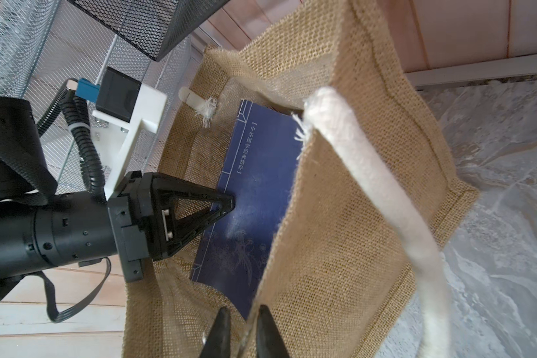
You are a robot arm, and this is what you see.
Based on the image, should the gripper go right or left to line up with the bag at [337, 288]?

right

Would 9 cm of travel straight ahead put the fingertips further forward than the bag at [337, 288]? (yes/no)

yes

is the book at [256, 177] too far away for the fingertips if they can only reach 19 cm? (yes/no)

no

Image question: is the bag at [337, 288] up or down from the book at [256, 177]?

down

